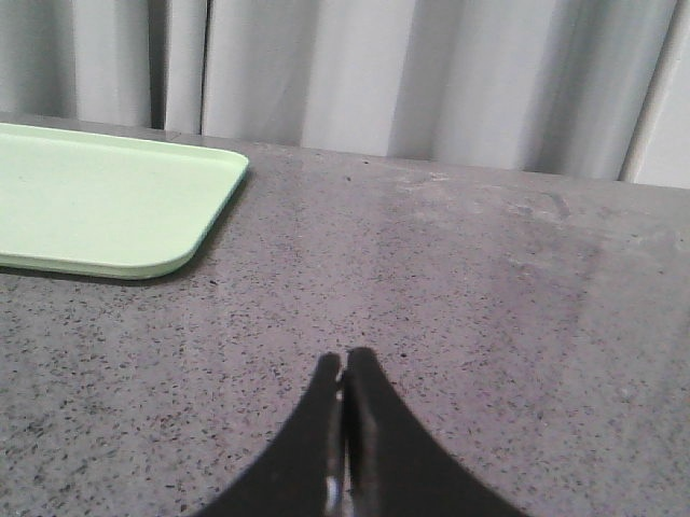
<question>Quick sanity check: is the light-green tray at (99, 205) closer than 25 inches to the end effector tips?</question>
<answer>yes</answer>
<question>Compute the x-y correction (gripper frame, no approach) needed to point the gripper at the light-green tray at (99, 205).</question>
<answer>left 7.4 inches, down 1.7 inches</answer>
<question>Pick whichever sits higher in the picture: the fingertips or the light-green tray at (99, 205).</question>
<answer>the light-green tray at (99, 205)</answer>
